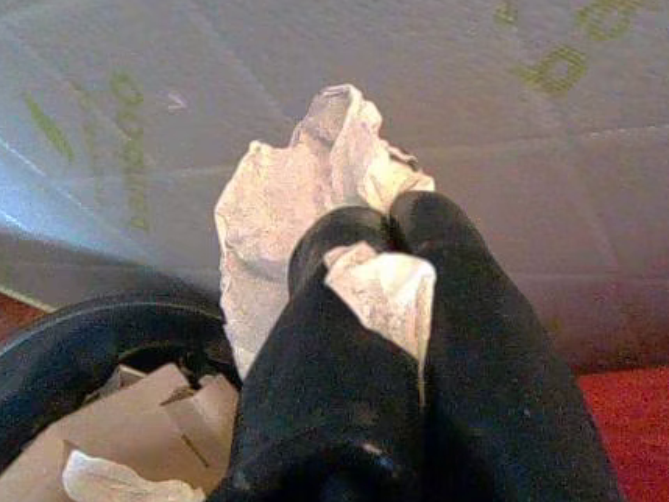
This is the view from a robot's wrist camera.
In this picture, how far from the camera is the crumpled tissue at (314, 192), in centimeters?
12.2 centimeters
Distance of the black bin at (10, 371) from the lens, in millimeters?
475 millimeters
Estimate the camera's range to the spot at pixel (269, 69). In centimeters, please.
23.2 centimeters
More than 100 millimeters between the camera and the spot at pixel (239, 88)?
yes
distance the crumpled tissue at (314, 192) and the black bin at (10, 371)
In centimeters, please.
43.4 centimeters
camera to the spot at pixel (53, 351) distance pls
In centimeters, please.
48.6 centimeters
